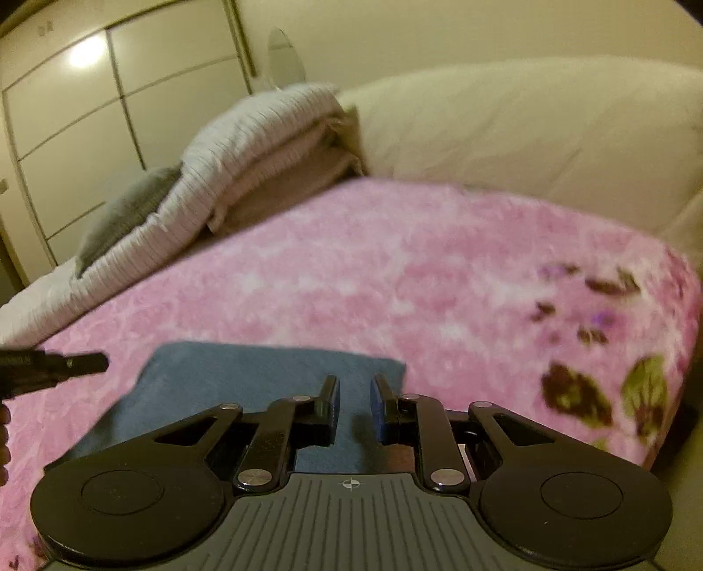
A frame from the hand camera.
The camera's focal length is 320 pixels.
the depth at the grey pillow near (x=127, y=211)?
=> 0.686 metres.
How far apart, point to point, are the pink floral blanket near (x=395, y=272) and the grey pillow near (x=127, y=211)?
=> 0.717 metres.
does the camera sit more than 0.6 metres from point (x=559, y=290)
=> No.
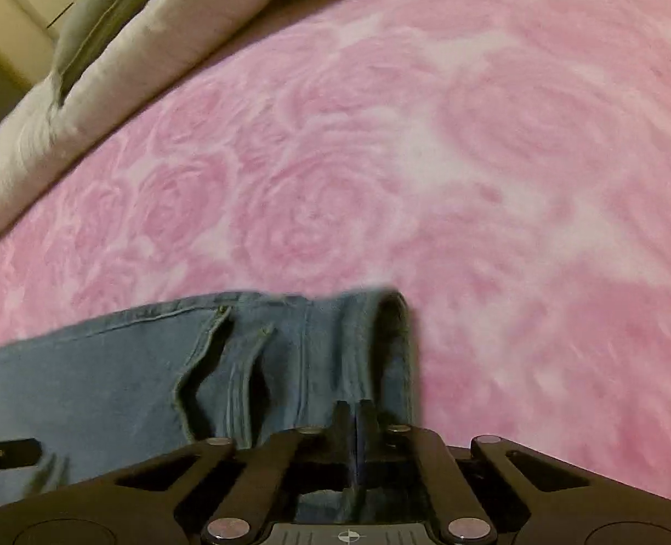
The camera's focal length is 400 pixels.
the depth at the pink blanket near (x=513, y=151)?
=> 0.223 metres.
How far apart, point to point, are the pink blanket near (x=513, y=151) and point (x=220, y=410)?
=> 0.218 metres.
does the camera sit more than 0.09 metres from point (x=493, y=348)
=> Yes.
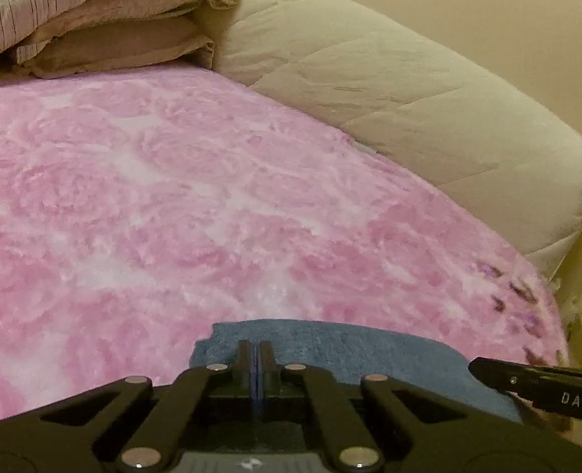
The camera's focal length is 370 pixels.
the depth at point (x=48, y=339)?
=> 0.150 metres.
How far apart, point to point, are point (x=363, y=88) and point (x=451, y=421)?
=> 0.622 metres.
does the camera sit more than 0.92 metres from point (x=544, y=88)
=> No.
